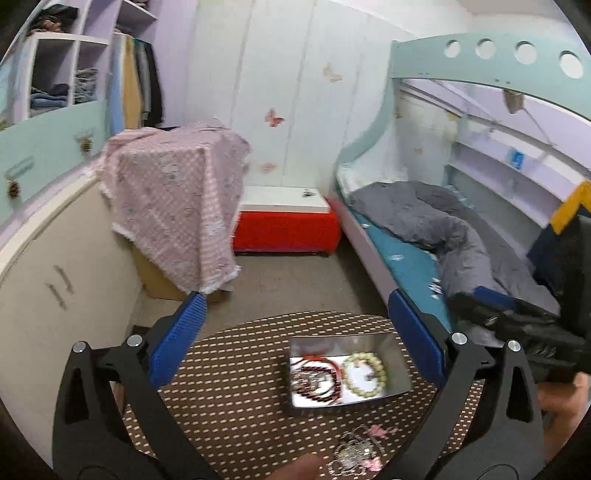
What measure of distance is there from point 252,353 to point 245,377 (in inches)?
1.57

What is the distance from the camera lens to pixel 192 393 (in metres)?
0.212

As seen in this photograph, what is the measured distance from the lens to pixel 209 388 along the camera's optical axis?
0.226 meters

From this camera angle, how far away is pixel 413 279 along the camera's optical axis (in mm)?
896

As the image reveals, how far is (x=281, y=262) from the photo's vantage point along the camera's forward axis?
1.525 m

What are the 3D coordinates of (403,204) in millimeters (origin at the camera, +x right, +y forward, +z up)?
(667, 1310, 148)

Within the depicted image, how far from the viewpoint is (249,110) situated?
1.315m

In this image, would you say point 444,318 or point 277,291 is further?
point 277,291

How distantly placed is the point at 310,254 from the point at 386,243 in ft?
2.152

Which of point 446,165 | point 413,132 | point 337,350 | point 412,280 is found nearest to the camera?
point 337,350

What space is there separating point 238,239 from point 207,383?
3.928 feet

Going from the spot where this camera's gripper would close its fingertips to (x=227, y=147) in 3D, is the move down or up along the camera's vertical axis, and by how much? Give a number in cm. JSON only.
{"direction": "up", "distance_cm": 43.9}

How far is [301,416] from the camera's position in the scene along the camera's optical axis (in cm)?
20.9

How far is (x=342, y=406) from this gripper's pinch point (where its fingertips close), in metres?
0.173

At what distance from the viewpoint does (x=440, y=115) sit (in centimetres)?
150.3

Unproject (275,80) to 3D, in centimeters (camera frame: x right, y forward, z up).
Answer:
(-13.7, 123.4, 94.7)

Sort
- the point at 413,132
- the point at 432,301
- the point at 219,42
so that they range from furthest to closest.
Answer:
the point at 413,132, the point at 219,42, the point at 432,301

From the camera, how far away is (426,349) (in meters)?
0.066

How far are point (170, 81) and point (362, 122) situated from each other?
4.376 ft

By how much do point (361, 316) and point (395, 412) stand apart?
0.183 metres

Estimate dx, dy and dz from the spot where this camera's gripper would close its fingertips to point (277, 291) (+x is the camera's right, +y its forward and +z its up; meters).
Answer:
(-0.114, 1.178, -0.334)

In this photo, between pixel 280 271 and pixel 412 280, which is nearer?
pixel 412 280

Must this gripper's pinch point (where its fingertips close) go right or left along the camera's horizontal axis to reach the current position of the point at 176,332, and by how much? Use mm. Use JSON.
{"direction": "left", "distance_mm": 49}

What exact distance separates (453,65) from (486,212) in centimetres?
125.1

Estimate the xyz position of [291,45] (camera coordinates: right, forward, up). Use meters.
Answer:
(-0.034, 1.112, 1.172)

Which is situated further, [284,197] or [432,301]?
[284,197]

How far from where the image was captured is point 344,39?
1.122 m
